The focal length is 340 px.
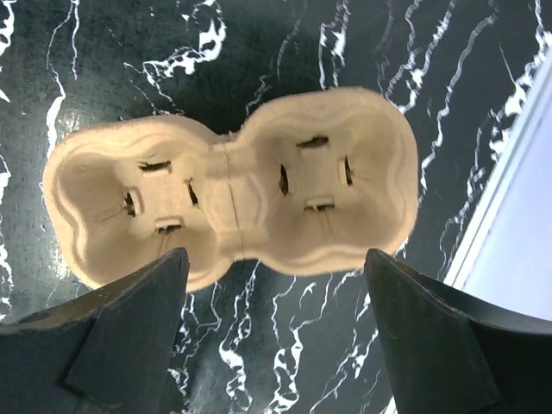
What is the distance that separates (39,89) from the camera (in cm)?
23.5

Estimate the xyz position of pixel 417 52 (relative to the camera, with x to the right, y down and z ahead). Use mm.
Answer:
(103, -119, 251)

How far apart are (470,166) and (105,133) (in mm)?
275

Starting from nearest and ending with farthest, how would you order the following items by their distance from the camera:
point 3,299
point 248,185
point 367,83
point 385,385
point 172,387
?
point 248,185 < point 367,83 < point 3,299 < point 172,387 < point 385,385

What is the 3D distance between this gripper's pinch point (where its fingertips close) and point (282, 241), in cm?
6.8

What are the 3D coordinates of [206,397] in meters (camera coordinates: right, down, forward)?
(-0.073, 0.187, 0.335)

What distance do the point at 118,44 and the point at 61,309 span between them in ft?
0.694

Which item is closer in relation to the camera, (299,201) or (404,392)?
(404,392)

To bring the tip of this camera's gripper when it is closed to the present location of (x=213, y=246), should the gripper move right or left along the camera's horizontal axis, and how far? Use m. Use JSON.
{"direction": "left", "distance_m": 0.040}

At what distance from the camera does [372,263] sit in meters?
0.136

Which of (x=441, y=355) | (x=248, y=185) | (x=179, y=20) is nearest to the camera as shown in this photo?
(x=441, y=355)

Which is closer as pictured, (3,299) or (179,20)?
(179,20)

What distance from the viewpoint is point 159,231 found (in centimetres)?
24.0

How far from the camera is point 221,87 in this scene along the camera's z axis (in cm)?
24.6

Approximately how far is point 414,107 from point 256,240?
0.166m

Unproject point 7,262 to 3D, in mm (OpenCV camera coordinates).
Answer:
(-222, 42, 272)

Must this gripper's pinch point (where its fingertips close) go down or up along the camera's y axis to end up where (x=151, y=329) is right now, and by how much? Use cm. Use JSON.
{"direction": "down", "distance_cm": 1.7}

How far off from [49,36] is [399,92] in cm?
25.2

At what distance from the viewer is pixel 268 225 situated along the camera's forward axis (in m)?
0.207

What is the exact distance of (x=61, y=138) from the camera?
0.246 m

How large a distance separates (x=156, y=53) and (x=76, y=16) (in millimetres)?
55

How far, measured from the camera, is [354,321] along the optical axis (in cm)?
32.2

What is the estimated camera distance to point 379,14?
0.789 ft

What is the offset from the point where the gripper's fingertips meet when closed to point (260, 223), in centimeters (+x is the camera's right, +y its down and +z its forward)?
(-1.0, -1.2, 5.0)

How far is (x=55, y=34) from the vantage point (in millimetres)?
226

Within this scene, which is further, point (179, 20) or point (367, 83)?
point (367, 83)

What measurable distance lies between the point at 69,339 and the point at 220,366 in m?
0.290
